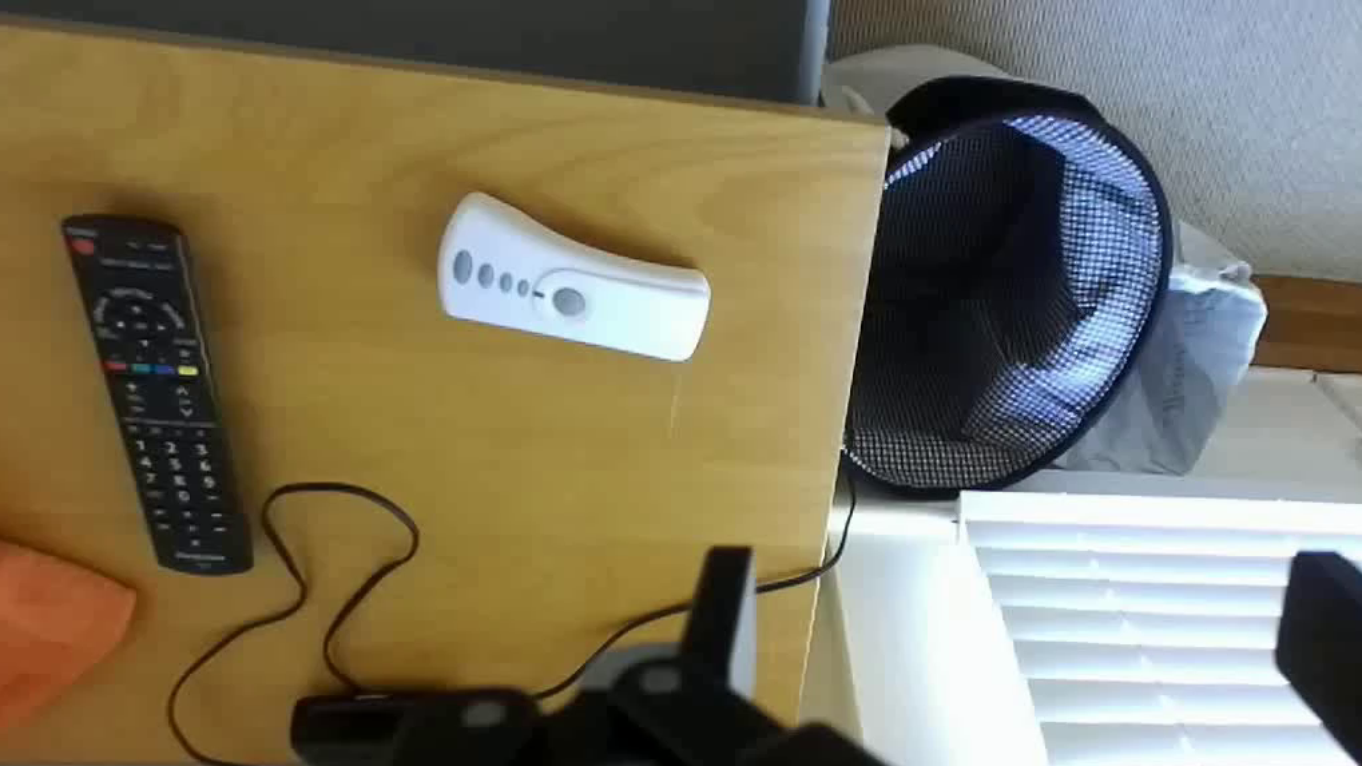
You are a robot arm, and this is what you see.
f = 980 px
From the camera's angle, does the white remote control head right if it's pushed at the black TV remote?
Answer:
no
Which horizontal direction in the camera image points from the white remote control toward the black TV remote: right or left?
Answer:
left
